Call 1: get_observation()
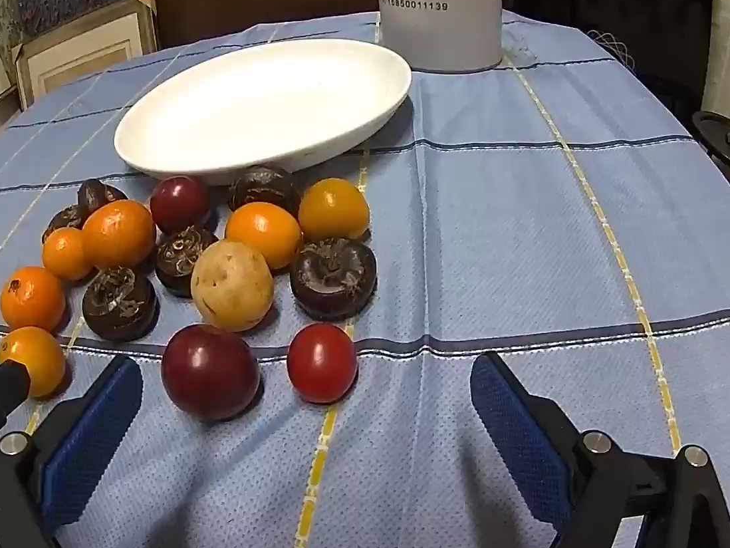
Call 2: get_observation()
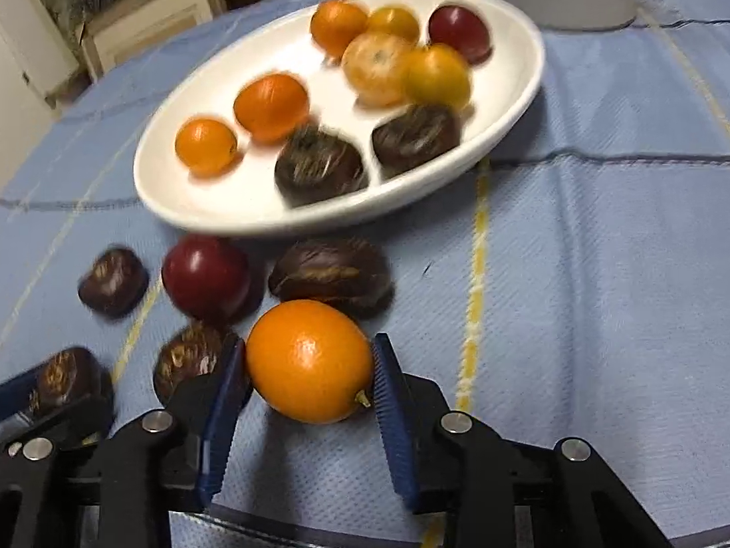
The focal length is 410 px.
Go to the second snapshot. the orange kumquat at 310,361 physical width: 1.6 inches
